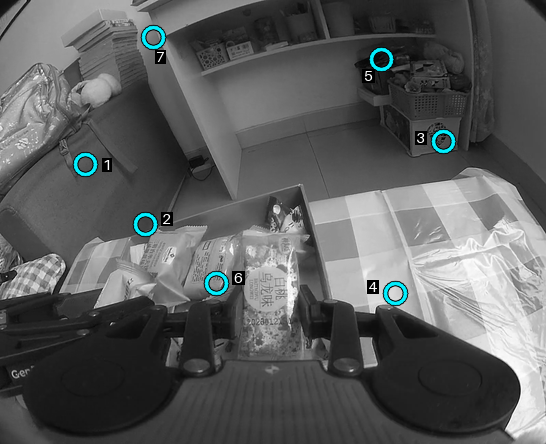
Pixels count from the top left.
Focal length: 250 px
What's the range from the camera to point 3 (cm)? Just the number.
76.7
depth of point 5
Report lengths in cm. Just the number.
76.0
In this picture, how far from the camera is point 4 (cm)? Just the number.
20.9
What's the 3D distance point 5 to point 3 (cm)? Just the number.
40.4
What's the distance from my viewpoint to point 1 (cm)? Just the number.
50.9
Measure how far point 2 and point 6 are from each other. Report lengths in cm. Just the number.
61.2
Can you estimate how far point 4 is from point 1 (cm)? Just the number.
70.4
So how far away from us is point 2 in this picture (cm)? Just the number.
74.8
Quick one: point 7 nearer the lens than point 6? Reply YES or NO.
NO
